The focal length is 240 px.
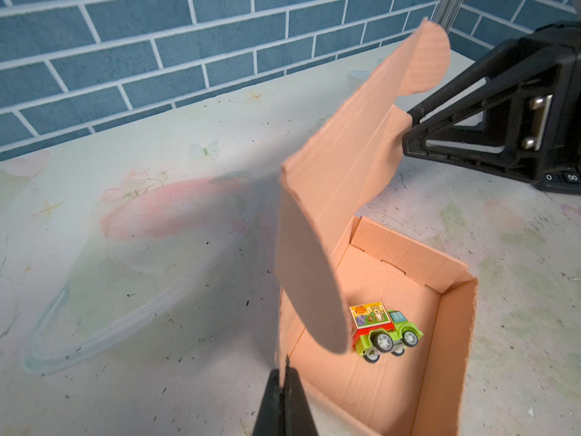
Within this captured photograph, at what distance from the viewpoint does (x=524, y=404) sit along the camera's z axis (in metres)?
0.20

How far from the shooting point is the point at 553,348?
0.22 metres

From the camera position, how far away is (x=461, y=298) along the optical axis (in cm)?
21.5

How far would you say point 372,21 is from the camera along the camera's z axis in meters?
0.54

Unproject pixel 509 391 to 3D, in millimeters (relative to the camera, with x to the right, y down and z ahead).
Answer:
(182, 135, 199)

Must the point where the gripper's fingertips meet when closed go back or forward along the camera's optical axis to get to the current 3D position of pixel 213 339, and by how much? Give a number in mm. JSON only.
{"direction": "forward", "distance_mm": 120}

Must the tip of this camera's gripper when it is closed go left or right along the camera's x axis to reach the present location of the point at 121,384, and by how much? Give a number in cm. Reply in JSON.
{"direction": "left", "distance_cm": 13.4}

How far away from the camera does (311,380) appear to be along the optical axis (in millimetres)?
191

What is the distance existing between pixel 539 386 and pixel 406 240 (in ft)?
0.50

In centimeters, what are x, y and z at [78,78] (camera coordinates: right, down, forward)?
(-28.4, -17.3, 33.1)

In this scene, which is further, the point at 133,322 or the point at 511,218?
the point at 511,218

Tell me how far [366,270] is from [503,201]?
8.57 inches

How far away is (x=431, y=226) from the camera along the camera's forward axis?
29.5cm

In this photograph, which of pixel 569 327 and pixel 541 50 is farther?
pixel 569 327

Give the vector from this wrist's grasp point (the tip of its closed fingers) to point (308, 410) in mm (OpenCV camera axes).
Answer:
(9, -7, -23)

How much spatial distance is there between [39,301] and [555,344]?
1.594 feet

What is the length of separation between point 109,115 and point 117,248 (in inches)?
9.13

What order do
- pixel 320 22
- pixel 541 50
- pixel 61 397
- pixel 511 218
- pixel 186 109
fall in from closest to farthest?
pixel 541 50 < pixel 61 397 < pixel 511 218 < pixel 186 109 < pixel 320 22

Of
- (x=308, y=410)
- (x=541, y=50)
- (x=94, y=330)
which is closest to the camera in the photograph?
(x=308, y=410)

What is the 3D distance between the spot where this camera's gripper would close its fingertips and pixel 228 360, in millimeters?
134

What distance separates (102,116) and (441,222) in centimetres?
49.5

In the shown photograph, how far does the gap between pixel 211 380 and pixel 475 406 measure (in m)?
0.21

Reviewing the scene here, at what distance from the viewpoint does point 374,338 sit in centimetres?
19.4

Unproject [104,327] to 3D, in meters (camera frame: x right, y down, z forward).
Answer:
(-0.170, 0.094, 0.210)

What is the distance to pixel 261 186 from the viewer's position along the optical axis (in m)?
0.32

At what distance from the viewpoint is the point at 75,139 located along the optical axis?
1.172 ft
